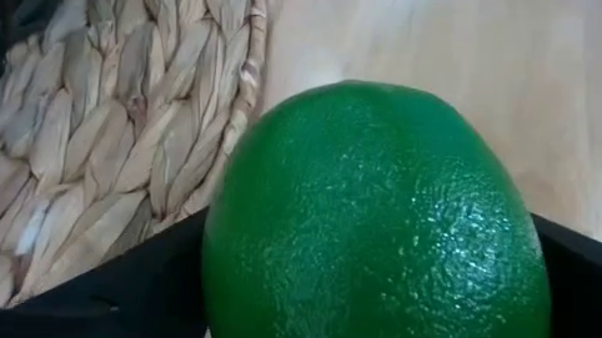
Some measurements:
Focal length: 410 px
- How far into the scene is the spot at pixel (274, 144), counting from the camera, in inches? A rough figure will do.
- Around 3 in.
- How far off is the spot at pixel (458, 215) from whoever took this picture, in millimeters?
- Around 68 mm.
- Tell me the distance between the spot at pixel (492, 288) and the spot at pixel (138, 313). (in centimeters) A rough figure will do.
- Around 6 cm.
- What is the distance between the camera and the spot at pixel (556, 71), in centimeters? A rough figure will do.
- Around 15 cm.
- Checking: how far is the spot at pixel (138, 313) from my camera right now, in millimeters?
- Around 66 mm.
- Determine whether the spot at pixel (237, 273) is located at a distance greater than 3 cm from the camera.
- Yes.
